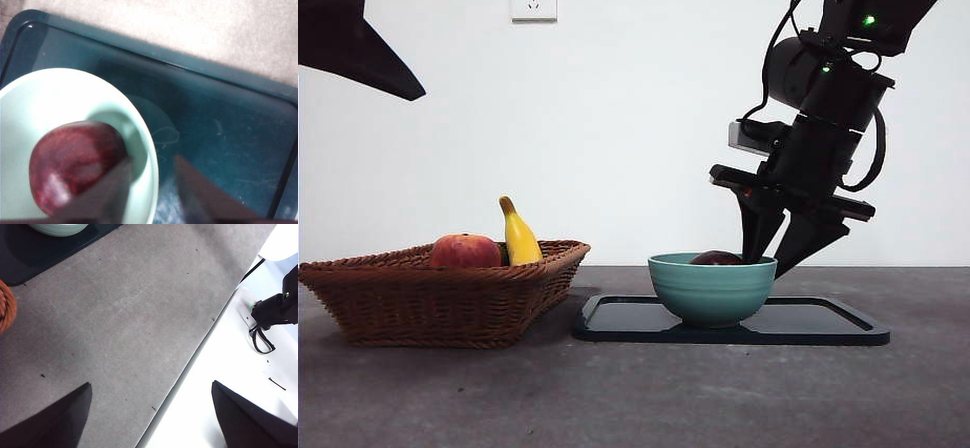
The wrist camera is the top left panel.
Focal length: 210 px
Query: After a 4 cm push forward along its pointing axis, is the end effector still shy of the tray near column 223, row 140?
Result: no
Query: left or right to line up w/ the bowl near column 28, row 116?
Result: left
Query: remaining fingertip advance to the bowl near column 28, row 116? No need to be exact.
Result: around 3 cm
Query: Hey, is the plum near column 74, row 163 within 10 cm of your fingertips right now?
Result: yes
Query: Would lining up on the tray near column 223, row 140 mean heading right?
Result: yes
